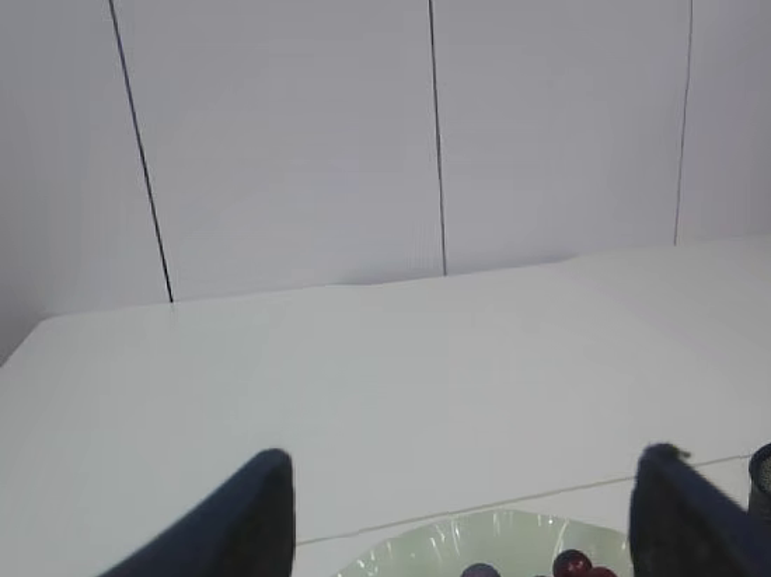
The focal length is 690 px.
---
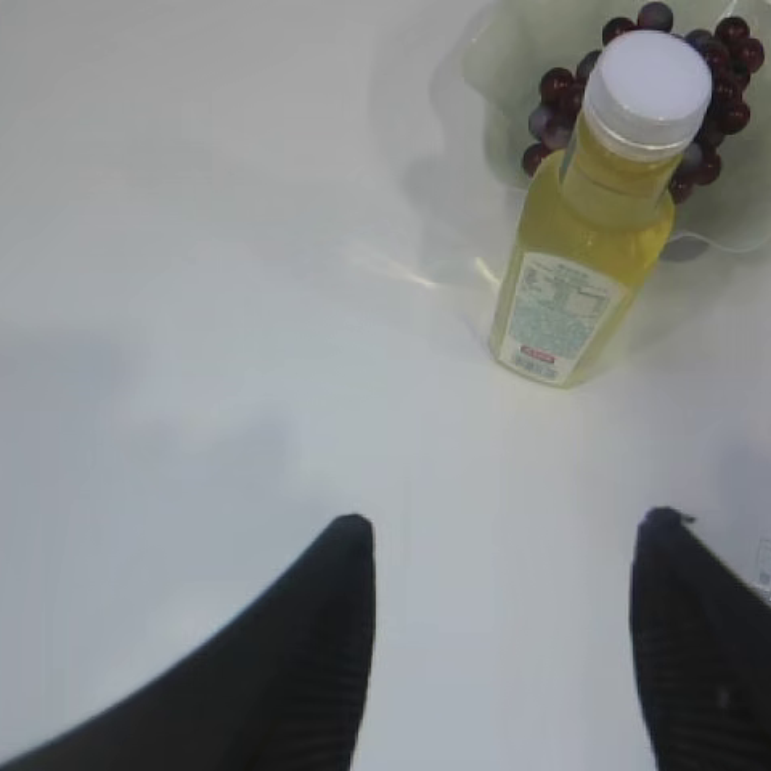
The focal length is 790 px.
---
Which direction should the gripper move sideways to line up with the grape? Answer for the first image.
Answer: Right.
